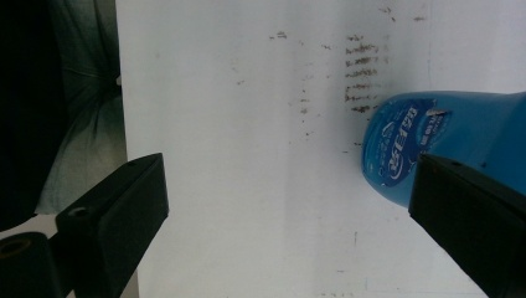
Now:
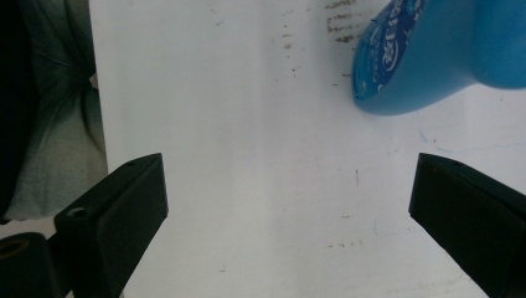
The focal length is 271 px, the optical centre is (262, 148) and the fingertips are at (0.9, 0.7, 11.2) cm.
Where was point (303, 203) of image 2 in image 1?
[302, 254]
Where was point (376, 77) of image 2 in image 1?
[382, 172]
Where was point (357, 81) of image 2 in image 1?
[366, 158]
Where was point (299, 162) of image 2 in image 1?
[303, 218]
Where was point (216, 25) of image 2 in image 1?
[236, 84]
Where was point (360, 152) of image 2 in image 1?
[361, 216]
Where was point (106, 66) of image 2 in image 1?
[132, 114]
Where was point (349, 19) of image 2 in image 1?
[368, 89]
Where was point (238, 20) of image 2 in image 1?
[259, 81]
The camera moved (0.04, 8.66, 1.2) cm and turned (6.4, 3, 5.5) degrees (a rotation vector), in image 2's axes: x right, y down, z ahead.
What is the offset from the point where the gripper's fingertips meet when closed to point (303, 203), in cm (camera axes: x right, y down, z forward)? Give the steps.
Same point in image 1: (302, 254)
Lens distortion: small
With the camera's turn undone = (302, 254) rotated by (-6.4, -3, -5.5) degrees = (301, 286)
Disparity in y = 286 − 203 = 83 px
Pixels from centre = 286 − 148 = 138 px
Depth = (focal length × move down − pixels from centre × move ahead) ÷ disparity = (271 × 8.66 − 138 × 1.2) ÷ 83 = (2346.86 − 165.6) ÷ 83 = 2181.26 ÷ 83 = 26.3 cm
Right of the camera = (x − centre x) × depth ÷ focal length = (303 − 262) × 26.3 ÷ 271 = 4.0 cm
Down from the camera = (y − centre y) × depth ÷ focal length = (203 − 148) × 26.3 ÷ 271 = 5.3 cm
From the fingertips = (right, down, depth) − fingertips = (4.0, 5.3, 26.3) − (0.9, 0.7, 11.2) = (3.1, 4.6, 15.1) cm
Would the fingertips close on that exact spot? no
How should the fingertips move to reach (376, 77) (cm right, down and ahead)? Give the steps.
Same point in image 1: (382, 172)
Lens distortion: small
With the camera's turn undone = (382, 172) rotated by (-6.4, -3, -5.5) degrees = (370, 191)
Disparity in y = 191 − 77 = 114 px
Pixels from centre = 191 − 148 = 43 px
Depth = (focal length × move down − pixels from centre × move ahead) ÷ disparity = (271 × 8.66 − 43 × 1.2) ÷ 114 = (2346.86 − 51.6) ÷ 114 = 2295.26 ÷ 114 = 20.1 cm
Right of the camera = (x − centre x) × depth ÷ focal length = (376 − 262) × 20.1 ÷ 271 = 8.5 cm
Down from the camera = (y − centre y) × depth ÷ focal length = (77 − 148) × 20.1 ÷ 271 = -5.3 cm
From the fingertips = (right, down, depth) − fingertips = (8.5, -5.3, 20.1) − (0.9, 0.7, 11.2) = (7.6, -6.0, 8.9) cm
Would the fingertips close on that exact spot? no
